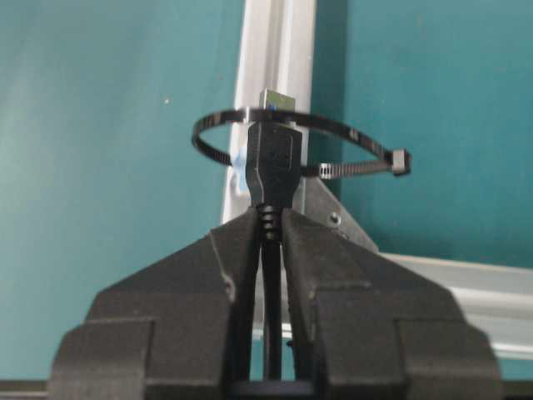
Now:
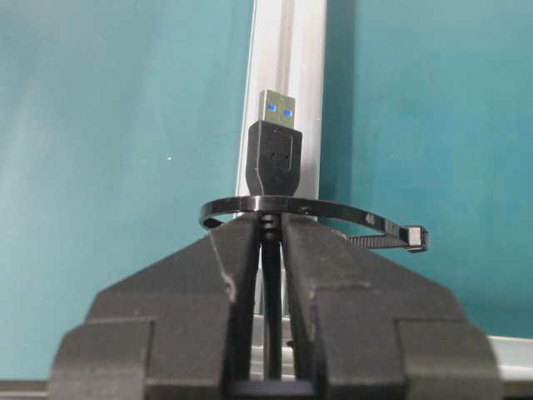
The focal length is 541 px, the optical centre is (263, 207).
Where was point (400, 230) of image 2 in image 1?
[386, 153]
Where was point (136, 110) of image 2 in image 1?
[132, 61]
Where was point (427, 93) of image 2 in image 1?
[419, 41]
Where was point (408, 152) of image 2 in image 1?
[400, 97]
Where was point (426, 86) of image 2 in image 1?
[418, 34]
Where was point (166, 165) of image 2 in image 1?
[161, 112]
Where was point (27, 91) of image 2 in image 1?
[26, 44]
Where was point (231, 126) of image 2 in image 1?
[225, 74]
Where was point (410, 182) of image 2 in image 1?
[403, 126]
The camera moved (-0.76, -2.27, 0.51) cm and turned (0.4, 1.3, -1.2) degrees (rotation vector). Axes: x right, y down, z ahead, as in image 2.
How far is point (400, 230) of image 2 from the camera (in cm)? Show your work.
Match in image 1: (386, 153)
Lens distortion: small
Corrected for the turn = (386, 153) rotated by (-0.4, -1.3, 1.2) degrees = (374, 160)
Disparity in y = 160 − 230 = -70 px
Pixels from centre = 160 − 207 = -47 px
Depth = (focal length × move down − pixels from centre × move ahead) ÷ disparity = (541 × (-2.27) − (-47) × 0.51) ÷ (-70) = (-1228.07 − (-23.97)) ÷ (-70) = -1204.1 ÷ (-70) = 17.2 cm
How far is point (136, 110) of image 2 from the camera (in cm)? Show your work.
Match in image 1: (132, 61)
Lens distortion: small
Corrected for the turn = (132, 61) rotated by (-0.4, -1.3, 1.2) degrees = (122, 61)
Disparity in y = 61 − 110 = -49 px
Pixels from centre = 61 − 207 = -146 px
Depth = (focal length × move down − pixels from centre × move ahead) ÷ disparity = (541 × (-2.27) − (-146) × 0.51) ÷ (-49) = (-1228.07 − (-74.46)) ÷ (-49) = -1153.61 ÷ (-49) = 23.5 cm
